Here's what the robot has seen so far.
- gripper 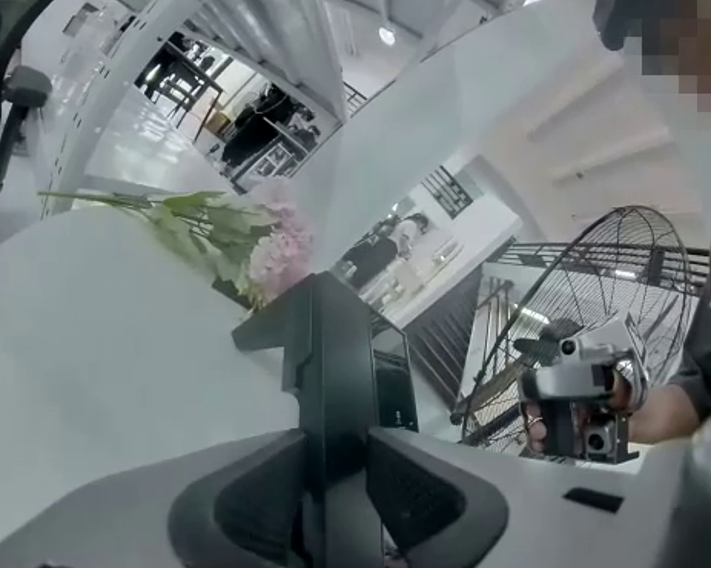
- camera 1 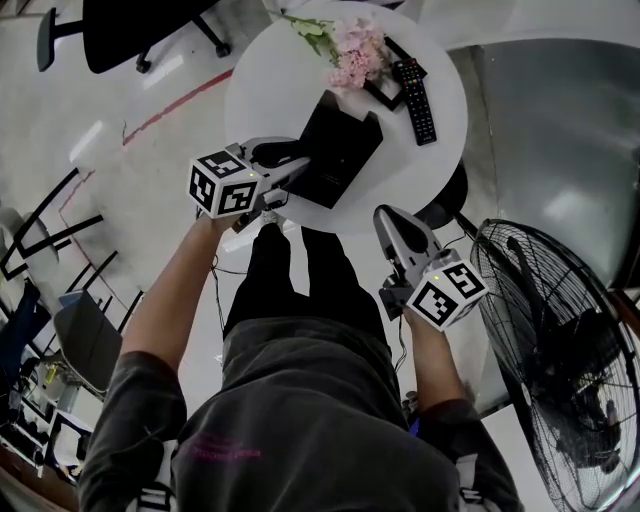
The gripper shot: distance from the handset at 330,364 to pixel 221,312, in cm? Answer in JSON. {"result_cm": 13.0}
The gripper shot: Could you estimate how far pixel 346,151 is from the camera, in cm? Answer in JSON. {"result_cm": 54.5}
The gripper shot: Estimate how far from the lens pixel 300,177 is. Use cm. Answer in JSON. {"result_cm": 55.8}
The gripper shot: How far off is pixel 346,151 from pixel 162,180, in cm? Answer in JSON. {"result_cm": 42.2}
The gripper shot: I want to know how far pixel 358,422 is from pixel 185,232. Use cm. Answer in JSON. {"result_cm": 19.9}
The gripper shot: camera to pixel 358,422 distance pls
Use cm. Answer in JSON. {"result_cm": 10.3}
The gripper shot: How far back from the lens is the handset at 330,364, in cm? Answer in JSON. {"result_cm": 11.0}
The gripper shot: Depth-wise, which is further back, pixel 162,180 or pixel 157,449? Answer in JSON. {"result": "pixel 162,180"}
